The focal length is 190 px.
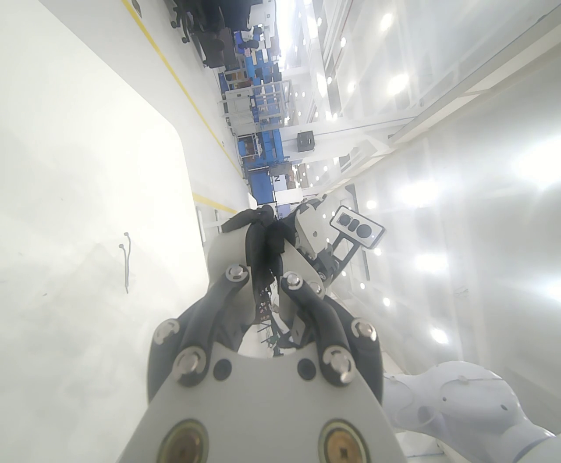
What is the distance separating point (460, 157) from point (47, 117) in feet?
15.095

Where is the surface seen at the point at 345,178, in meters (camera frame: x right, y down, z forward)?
(2.309, -1.576, 5.946)

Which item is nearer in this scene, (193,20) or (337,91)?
(193,20)

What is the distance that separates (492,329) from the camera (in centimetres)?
299.1

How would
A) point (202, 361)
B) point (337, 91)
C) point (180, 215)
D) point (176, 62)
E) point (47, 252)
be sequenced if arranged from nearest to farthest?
point (202, 361)
point (47, 252)
point (180, 215)
point (176, 62)
point (337, 91)

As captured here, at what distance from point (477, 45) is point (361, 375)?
4.643 m

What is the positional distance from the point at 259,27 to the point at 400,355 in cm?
760.4

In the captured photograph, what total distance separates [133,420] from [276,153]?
6.353 m

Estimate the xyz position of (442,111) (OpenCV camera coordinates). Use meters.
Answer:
(2.841, -1.942, 3.208)

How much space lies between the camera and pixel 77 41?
30.8cm

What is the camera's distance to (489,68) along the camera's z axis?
2.478m

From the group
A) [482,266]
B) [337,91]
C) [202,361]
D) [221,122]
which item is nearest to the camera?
[202,361]

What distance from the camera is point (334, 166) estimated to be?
21.251 feet

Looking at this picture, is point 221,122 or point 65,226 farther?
point 221,122

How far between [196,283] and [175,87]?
104.61 inches

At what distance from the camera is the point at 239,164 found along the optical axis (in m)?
6.069

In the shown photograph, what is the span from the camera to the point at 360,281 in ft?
18.961

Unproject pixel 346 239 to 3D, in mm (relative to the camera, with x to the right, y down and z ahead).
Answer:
(107, 13, 273)

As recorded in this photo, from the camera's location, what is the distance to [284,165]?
633.9cm

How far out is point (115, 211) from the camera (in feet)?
1.059

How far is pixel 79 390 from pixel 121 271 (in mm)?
149

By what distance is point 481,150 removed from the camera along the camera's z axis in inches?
115.46

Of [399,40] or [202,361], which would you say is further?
[399,40]
